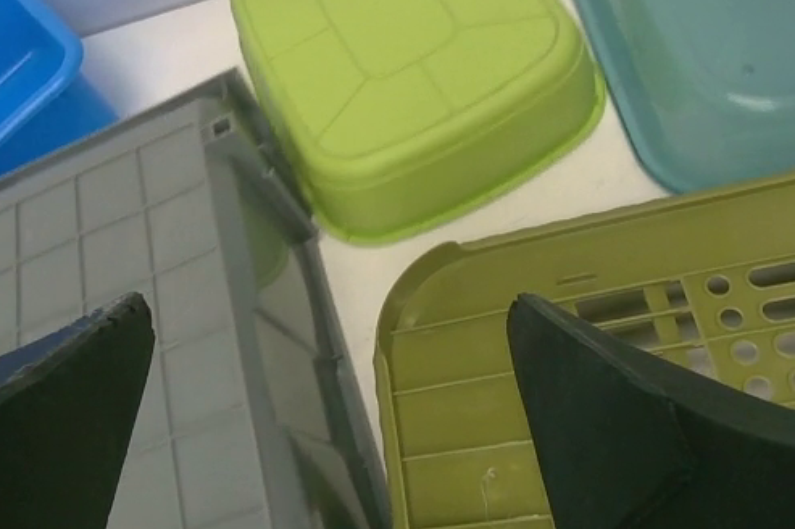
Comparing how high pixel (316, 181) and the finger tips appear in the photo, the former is higher.
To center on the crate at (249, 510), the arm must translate left.
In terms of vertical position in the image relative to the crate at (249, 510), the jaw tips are further up.
